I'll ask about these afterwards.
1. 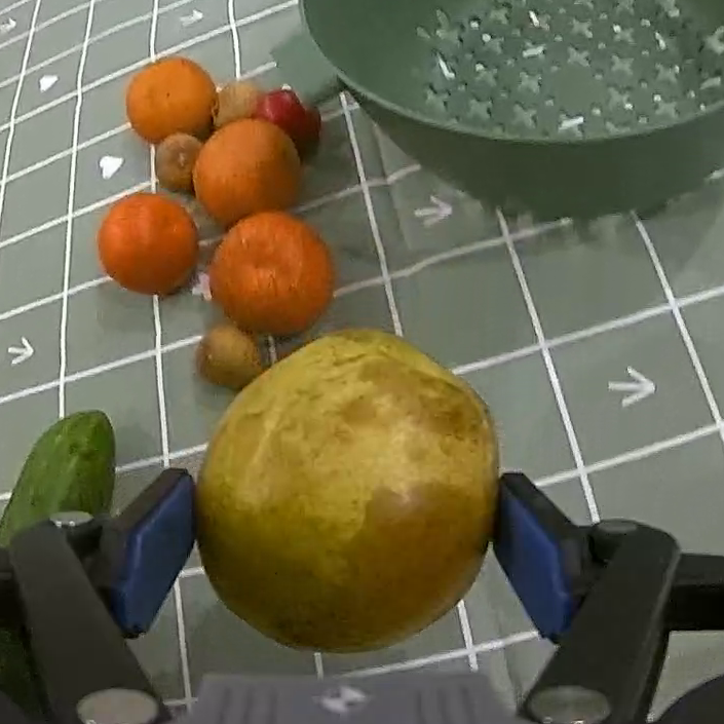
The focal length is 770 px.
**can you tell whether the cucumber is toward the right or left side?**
left

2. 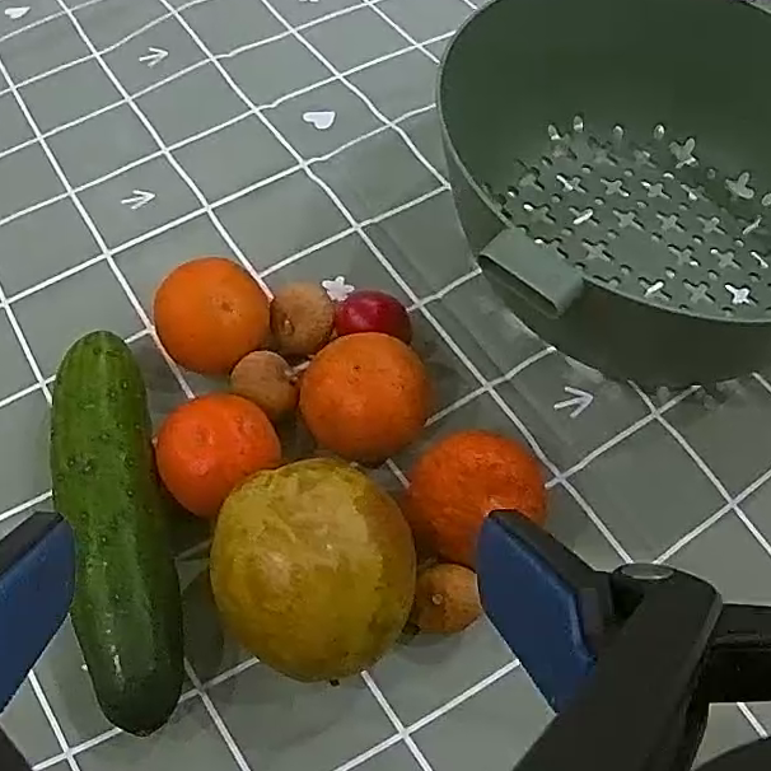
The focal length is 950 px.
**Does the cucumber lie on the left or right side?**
left

